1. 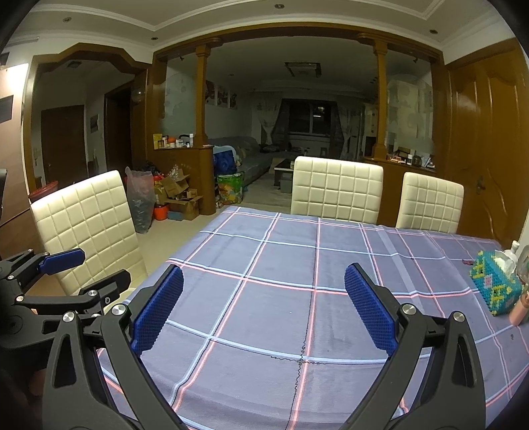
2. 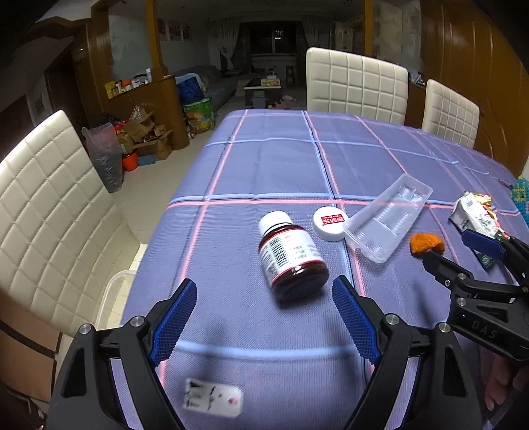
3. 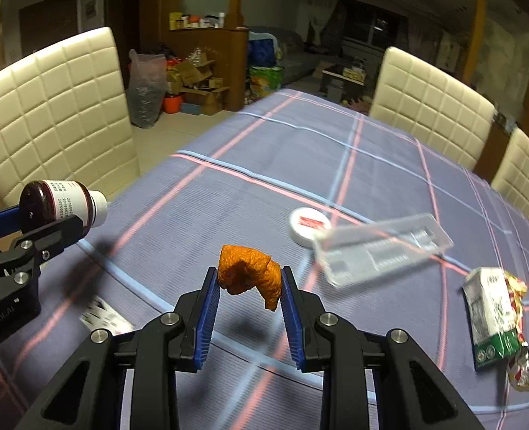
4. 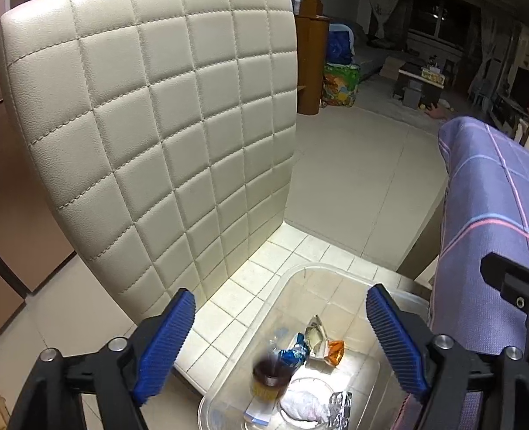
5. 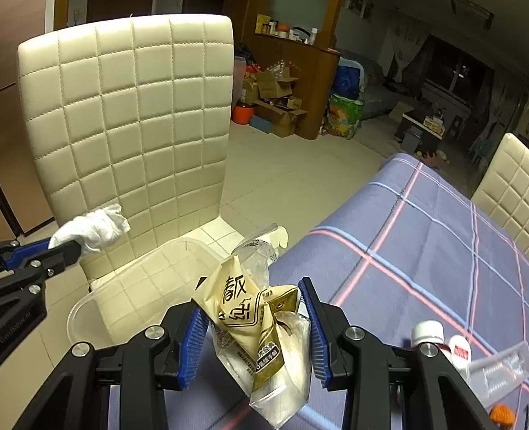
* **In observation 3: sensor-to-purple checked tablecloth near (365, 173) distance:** 0.31 m.
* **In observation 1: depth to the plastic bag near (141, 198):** 2.03 m.
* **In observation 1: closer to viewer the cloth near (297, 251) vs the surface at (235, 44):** The cloth near (297, 251).
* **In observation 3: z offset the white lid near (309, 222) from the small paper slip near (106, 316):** 0.08 m.
